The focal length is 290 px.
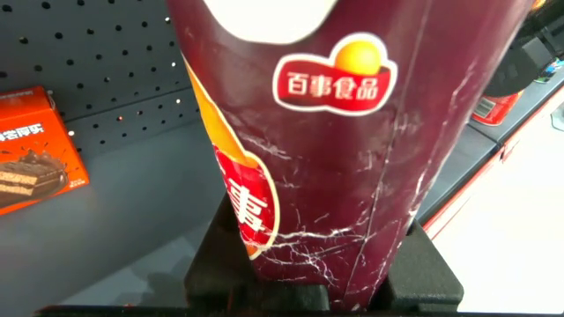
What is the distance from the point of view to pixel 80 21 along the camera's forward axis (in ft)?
0.806

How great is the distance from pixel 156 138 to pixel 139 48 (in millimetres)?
114

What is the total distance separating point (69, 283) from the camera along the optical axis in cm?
23.5

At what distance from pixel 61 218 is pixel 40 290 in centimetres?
6.6

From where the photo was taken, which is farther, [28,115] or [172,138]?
[172,138]

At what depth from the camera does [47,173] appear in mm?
264

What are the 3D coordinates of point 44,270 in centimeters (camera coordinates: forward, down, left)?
(23.7, 9.1, 19.6)

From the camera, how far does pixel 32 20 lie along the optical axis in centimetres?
22.5

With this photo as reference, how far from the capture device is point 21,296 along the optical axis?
22.2 centimetres

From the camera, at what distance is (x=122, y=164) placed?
1.075 ft

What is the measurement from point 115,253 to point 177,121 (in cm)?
17.9

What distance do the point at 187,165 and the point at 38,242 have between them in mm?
154

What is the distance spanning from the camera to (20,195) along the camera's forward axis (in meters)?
0.260

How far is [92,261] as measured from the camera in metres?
0.250

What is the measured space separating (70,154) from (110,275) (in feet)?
0.385

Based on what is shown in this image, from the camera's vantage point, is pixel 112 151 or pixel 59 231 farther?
pixel 112 151

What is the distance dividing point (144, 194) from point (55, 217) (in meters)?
0.078

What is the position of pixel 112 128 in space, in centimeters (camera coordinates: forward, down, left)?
(32.0, -3.7, 18.8)

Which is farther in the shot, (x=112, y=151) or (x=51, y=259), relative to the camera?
(x=112, y=151)

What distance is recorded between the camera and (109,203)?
291 mm

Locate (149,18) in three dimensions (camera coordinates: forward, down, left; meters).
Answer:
(0.281, -0.138, 0.129)
